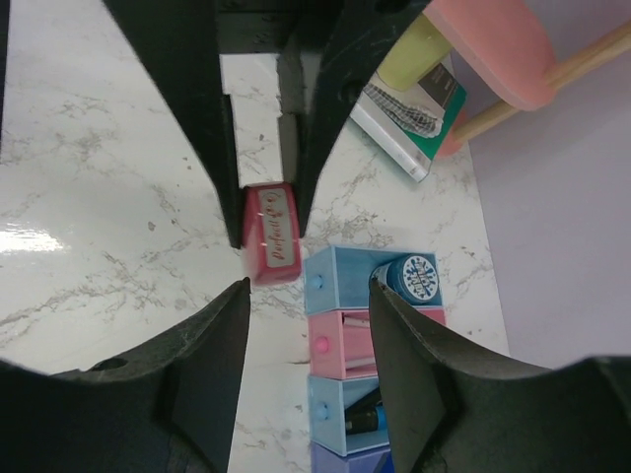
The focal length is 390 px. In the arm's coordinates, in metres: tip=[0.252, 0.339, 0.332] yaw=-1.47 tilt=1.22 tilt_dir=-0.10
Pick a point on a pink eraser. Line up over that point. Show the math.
Pink eraser: pixel (272, 261)
Spot straight below the gripper: (171, 333)
Offset right in the image ≈ -0.016 m, after correcting for the viewing angle (in raw pixels, the point is right of the landing spot)
Offset up in the image ≈ 0.009 m
Image right, in the arm's axes = (cos(yaw), sin(yaw)) = (cos(-1.47), sin(-1.47)) = (0.101, -0.995)
Image up, in the arm's axes = (-sin(yaw), cos(yaw)) = (0.995, 0.101)
Move = offset right × image right + offset up × image up = -0.016 × (0.101, -0.995) + 0.009 × (0.995, 0.101) = (0.007, 0.017) m
New position = tip + move = (0.252, 0.339) + (0.007, 0.017) = (0.259, 0.356) m
Distance to move = √(0.007² + 0.017²) = 0.018 m
Lined up before moving (within 0.02 m)? 0.018 < 0.02, so yes
